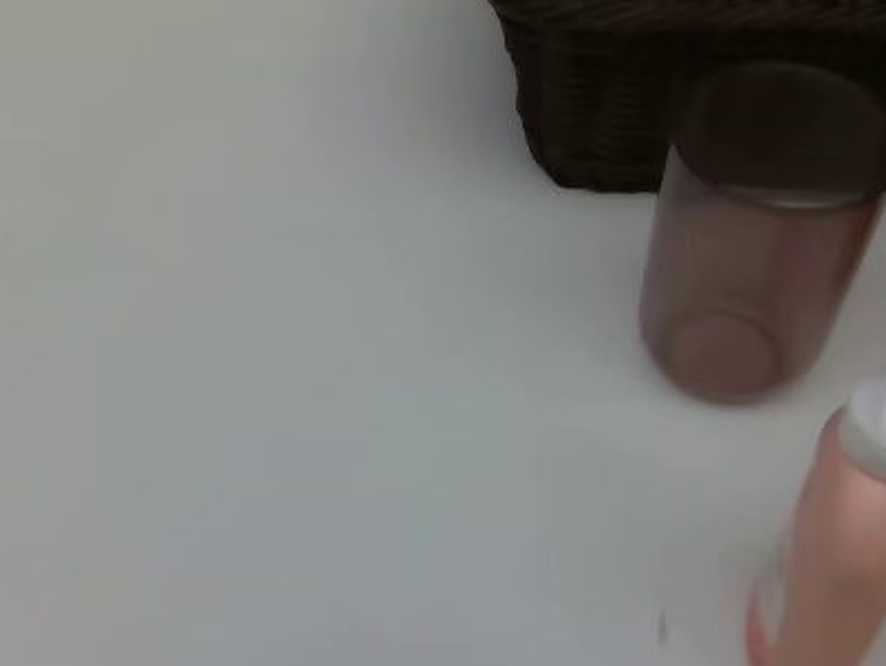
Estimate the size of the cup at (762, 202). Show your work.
Real size ≈ 11.1 cm
Edge pixels: (683, 389), (819, 71)
Size in the image = sqrt((819 - 683)^2 + (389 - 71)^2) = 346 px
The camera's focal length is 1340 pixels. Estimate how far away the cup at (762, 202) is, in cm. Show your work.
Depth = focal length * real size / size in the image = 1340 * 11.1 / 346 = 43.0 cm
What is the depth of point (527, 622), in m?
0.42
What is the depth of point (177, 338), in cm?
49.1
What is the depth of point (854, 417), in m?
0.33
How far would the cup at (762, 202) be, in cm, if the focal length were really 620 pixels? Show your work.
Depth = focal length * real size / size in the image = 620 * 11.1 / 346 = 19.9 cm
